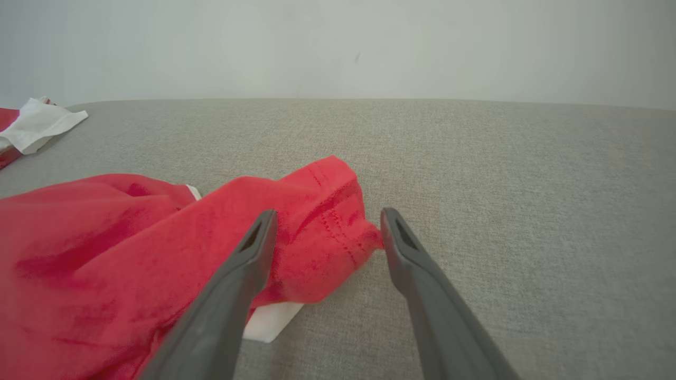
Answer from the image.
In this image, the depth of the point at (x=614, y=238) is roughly 14.8 cm.
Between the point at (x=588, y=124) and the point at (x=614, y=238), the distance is 15.6 cm.
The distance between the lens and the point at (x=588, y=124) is 23.9 cm.
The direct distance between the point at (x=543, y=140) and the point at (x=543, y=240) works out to 12.1 cm.
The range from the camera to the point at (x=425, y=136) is 23.4 cm.
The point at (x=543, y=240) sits 15.1 cm from the camera.
